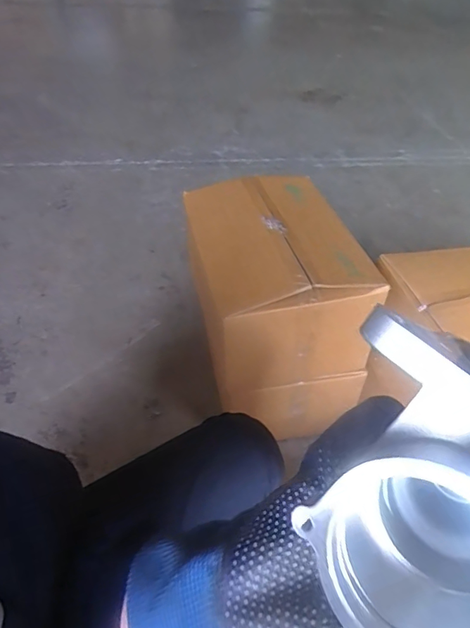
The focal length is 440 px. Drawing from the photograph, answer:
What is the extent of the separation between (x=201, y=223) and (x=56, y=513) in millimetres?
614

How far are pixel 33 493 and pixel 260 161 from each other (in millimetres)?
1612

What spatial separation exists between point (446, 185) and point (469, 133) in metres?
0.505

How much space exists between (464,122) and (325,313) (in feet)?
6.130

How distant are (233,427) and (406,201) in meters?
1.382

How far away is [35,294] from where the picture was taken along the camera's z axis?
1.186 m

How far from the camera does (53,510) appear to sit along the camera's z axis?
0.950ft

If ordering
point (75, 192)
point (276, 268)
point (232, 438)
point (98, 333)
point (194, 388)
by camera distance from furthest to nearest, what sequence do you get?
point (75, 192) → point (98, 333) → point (194, 388) → point (276, 268) → point (232, 438)

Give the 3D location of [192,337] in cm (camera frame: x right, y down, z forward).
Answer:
(-10.3, 5.5, 108.1)

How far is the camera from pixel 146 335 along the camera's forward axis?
3.692 feet

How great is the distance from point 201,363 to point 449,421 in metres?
0.873

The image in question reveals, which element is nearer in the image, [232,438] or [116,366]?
[232,438]

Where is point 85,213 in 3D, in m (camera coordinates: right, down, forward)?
(-0.496, -0.335, 1.446)

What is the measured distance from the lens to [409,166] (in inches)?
69.41

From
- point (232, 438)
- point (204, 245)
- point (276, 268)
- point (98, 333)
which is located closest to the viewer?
point (232, 438)

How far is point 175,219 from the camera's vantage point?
1437mm

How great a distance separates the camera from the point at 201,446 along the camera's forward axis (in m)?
0.471

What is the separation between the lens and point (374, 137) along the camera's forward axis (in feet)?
6.308

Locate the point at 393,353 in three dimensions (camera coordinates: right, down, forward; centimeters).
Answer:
(6.2, 1.5, 17.5)

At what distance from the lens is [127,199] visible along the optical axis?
153.6cm

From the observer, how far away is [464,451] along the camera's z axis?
16.5cm

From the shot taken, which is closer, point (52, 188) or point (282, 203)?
point (282, 203)

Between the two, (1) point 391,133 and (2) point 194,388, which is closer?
(2) point 194,388
